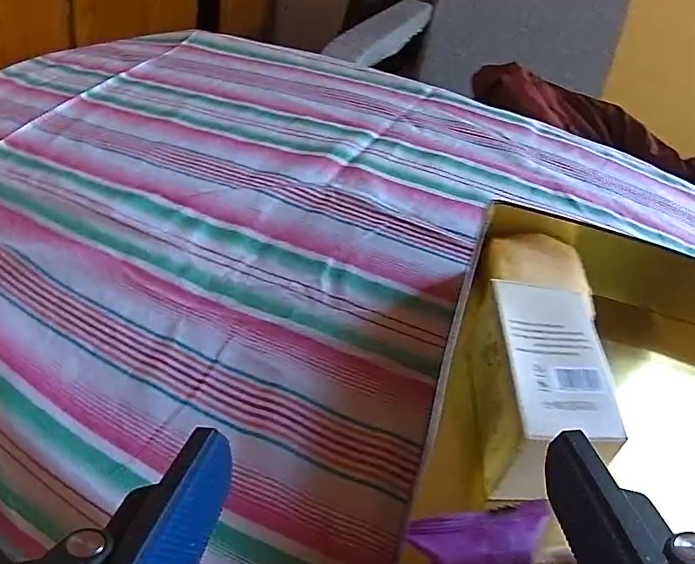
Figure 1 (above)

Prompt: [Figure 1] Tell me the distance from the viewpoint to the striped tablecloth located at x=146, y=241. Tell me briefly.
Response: Close to 13.6in.

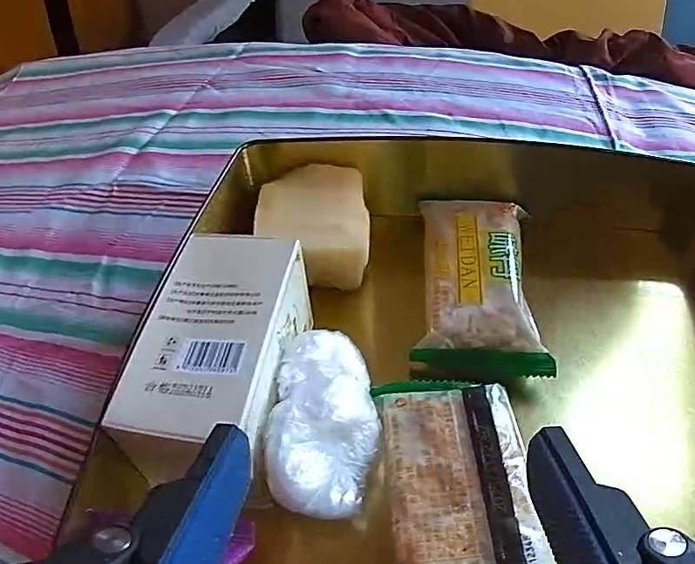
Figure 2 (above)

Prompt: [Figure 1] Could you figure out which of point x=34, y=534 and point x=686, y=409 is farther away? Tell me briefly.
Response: Point x=686, y=409 is further away.

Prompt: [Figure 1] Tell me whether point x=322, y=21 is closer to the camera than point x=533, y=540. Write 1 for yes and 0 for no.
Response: 0

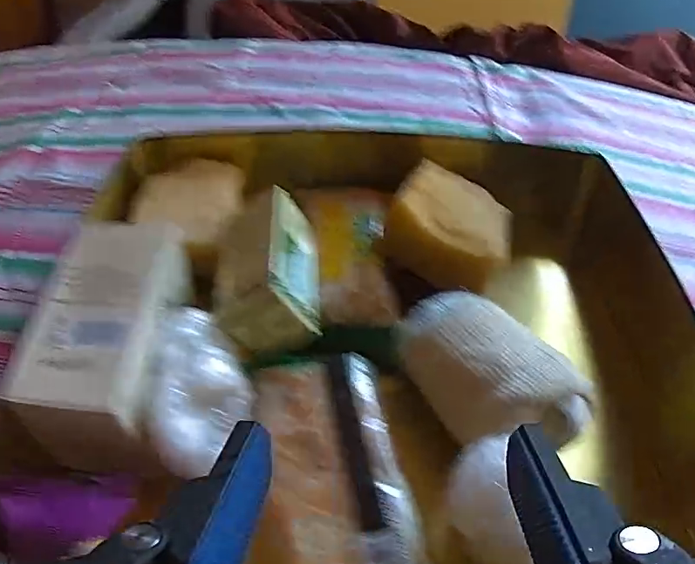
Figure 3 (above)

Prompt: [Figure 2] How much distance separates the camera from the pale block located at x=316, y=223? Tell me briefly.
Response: 9.9in from the camera.

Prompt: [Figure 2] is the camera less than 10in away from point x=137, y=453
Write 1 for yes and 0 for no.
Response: 1

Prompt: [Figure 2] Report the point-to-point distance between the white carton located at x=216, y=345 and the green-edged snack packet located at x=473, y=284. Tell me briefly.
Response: 4.6in or so.

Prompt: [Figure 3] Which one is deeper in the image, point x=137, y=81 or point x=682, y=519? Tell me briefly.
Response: That's point x=137, y=81.

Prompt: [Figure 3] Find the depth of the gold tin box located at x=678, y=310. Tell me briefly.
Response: Looks like 8.1in.

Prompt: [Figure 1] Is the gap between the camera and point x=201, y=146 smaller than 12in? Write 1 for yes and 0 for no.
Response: 0

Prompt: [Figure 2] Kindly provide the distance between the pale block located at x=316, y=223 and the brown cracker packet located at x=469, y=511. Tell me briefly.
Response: approx 5.8in

